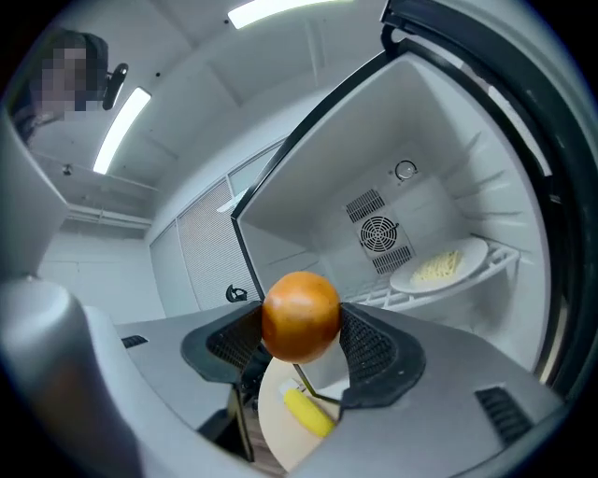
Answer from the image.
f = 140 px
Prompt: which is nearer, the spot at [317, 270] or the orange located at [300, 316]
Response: the orange located at [300, 316]

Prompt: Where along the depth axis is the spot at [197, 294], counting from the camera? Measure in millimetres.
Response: 1523 millimetres

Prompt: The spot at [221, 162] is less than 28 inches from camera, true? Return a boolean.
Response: false

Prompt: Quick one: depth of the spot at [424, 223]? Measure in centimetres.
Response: 23.0 centimetres

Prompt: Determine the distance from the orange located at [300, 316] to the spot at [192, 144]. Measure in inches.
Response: 114.8 inches

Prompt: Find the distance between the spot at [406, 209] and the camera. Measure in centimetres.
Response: 24.8 centimetres

